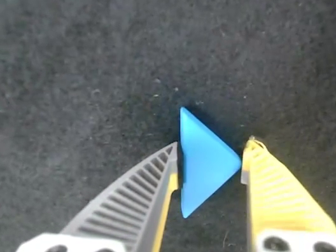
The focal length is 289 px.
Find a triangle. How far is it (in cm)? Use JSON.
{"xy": [205, 161], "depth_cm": 10.9}
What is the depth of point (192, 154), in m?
0.109
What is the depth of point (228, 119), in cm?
11.1
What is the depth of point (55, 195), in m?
0.123
